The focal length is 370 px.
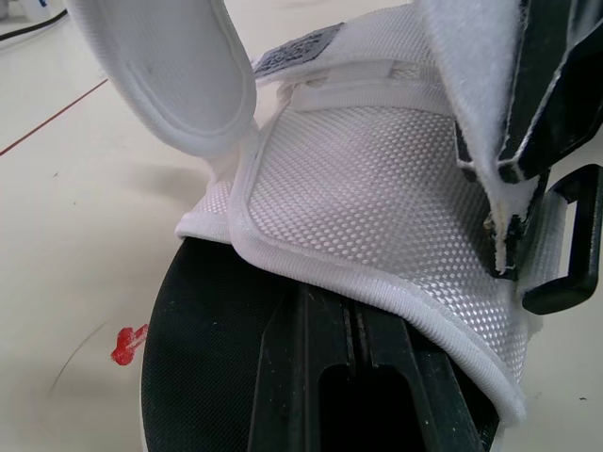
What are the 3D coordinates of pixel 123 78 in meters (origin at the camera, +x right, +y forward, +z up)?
(-0.034, 0.070, 0.029)

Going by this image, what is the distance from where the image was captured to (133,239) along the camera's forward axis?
0.453 feet

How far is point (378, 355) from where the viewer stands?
0.191 feet

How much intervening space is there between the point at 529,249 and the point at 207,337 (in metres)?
0.079

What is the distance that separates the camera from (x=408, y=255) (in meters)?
0.070

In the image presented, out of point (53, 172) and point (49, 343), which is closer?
point (49, 343)

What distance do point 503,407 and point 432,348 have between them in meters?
0.026

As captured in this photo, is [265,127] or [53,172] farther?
[53,172]

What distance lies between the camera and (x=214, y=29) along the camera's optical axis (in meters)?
0.090

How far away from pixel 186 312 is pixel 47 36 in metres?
0.369

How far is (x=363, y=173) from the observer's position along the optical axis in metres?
0.081

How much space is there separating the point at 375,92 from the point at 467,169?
3.8cm

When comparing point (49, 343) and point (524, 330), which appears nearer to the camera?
point (524, 330)

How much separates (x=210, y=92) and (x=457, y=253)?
2.77 inches

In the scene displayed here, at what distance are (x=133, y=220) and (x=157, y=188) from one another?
0.021 m

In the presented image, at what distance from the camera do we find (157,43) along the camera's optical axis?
0.075m

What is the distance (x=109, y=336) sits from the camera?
10.7cm

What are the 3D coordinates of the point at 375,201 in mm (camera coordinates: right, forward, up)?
(15, 75, 5)

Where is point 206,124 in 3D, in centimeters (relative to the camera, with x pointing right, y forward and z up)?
(-2.4, 9.4, 2.7)

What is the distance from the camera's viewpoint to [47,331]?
11.1 centimetres

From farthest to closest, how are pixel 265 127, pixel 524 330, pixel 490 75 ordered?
pixel 265 127 → pixel 524 330 → pixel 490 75

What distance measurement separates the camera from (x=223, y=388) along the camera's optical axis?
0.289 feet

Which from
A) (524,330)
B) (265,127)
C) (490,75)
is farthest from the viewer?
(265,127)
